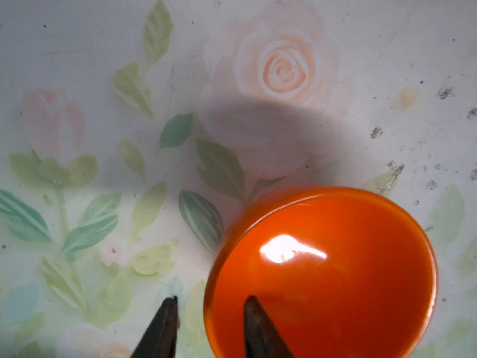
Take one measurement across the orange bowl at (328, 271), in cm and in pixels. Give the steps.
True size ≈ 10.6 cm
Opposite edges: (210, 272), (437, 272)
Size in the image = 437 − 210 = 227 px
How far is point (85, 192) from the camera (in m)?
0.144
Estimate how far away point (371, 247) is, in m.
0.119
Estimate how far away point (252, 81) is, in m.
0.133
